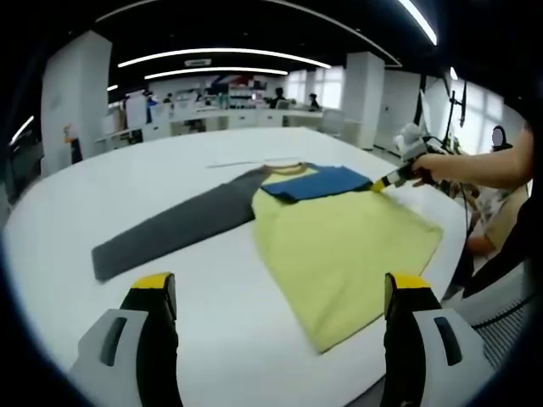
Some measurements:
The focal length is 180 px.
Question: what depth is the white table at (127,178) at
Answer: 0.41 m.

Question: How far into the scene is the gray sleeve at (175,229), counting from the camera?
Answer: 0.26 m.

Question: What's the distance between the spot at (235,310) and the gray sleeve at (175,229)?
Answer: 0.17 m.

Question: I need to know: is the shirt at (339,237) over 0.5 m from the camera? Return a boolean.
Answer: False

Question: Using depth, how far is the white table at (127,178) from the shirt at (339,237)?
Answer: 0.59 m.

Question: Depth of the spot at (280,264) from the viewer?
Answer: 0.22 m.

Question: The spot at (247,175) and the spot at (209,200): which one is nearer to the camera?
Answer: The spot at (209,200).

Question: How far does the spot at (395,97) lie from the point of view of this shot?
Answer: 3.60 m.

